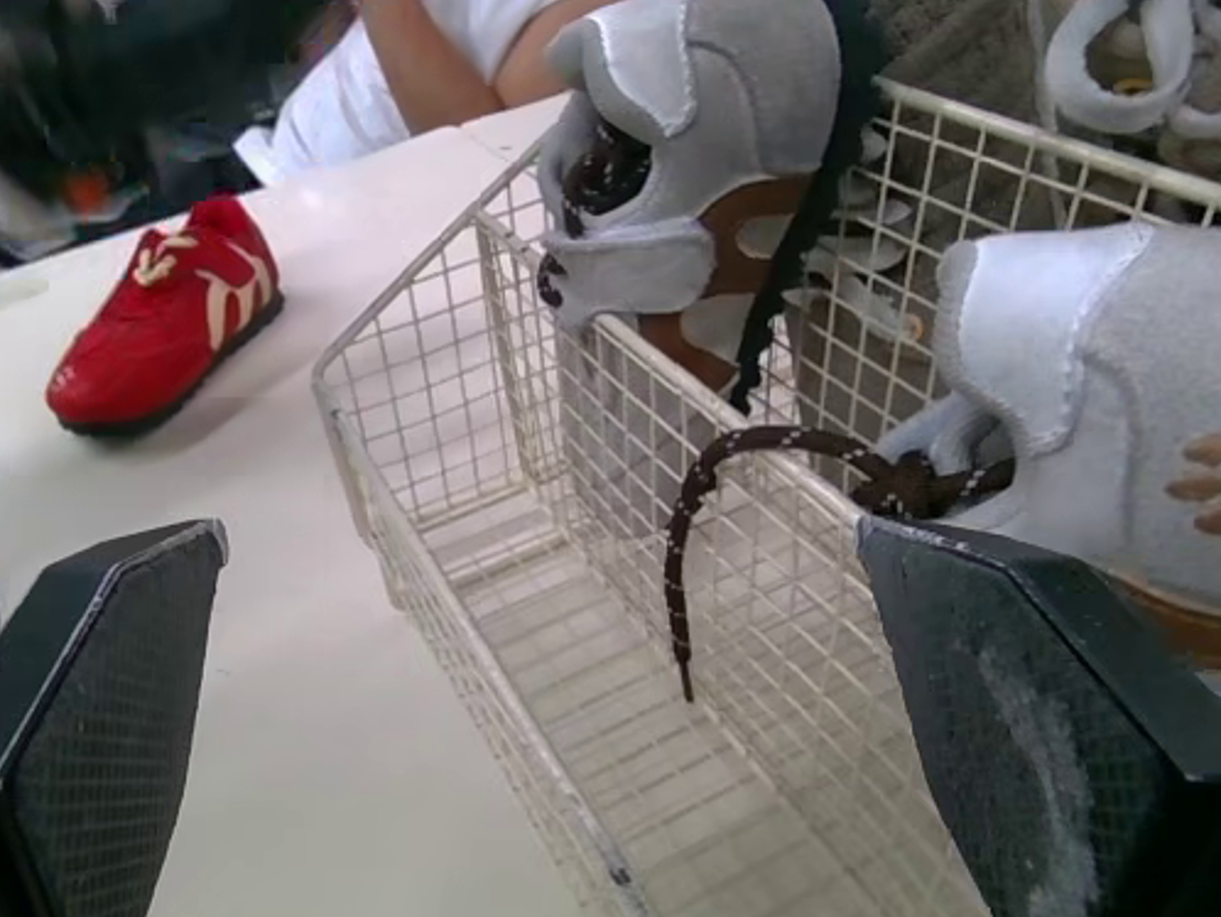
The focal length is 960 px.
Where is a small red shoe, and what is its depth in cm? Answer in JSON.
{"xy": [194, 295], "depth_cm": 50.6}
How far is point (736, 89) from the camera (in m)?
0.20
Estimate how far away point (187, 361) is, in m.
0.50
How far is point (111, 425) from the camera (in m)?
0.48
